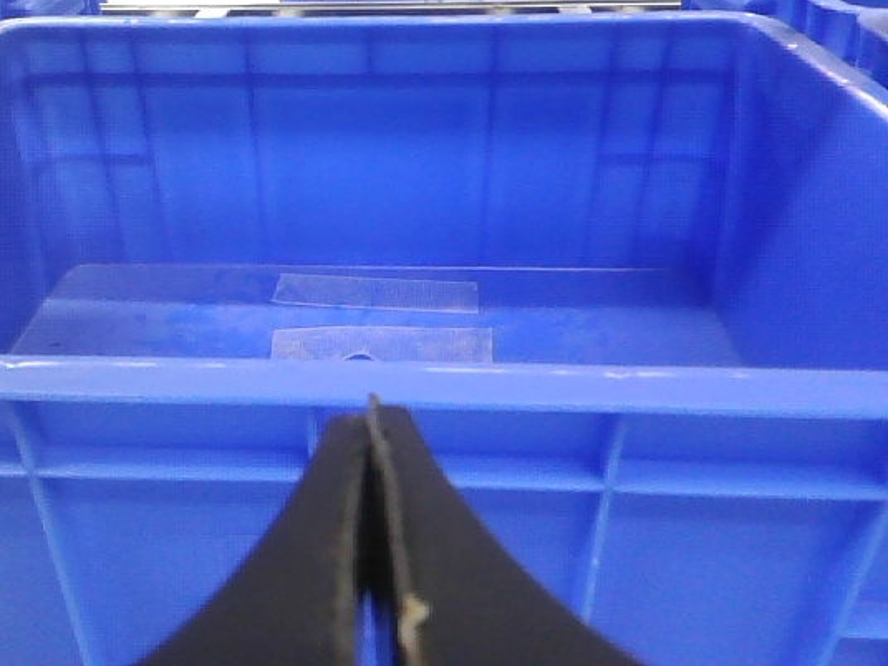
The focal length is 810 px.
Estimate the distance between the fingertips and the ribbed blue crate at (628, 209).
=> The fingertips are 16.6 inches from the ribbed blue crate at (628, 209).
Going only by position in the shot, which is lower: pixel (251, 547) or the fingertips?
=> Pixel (251, 547) is lower in the shot.
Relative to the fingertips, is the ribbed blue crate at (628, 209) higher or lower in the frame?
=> In the frame, the ribbed blue crate at (628, 209) appears higher than the fingertips.
